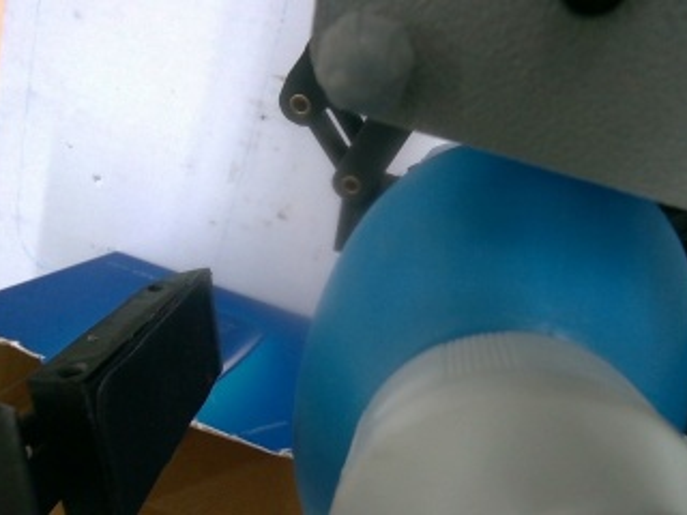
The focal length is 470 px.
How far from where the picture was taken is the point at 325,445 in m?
0.08

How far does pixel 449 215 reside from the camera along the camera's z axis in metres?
0.08

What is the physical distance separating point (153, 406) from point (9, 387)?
0.34m

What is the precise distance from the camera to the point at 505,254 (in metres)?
0.07

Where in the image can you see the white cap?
(522, 440)

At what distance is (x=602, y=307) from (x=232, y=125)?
1.115 ft

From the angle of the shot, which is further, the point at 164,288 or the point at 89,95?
the point at 89,95

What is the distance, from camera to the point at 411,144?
34.7 centimetres

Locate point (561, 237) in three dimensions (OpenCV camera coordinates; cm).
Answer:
(3.5, -0.3, 7.2)

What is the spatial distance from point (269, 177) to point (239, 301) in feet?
0.34

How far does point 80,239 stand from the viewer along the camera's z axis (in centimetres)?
41.1

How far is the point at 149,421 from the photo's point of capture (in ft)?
0.25

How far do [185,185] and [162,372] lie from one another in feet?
1.08

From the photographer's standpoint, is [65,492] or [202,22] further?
[202,22]

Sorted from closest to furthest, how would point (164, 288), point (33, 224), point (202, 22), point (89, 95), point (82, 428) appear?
point (82, 428) → point (164, 288) → point (202, 22) → point (89, 95) → point (33, 224)

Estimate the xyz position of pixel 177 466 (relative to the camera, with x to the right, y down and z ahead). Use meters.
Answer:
(-0.116, 0.147, 0.334)

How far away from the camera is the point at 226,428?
244 millimetres

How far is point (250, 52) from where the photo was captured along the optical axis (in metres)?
0.35
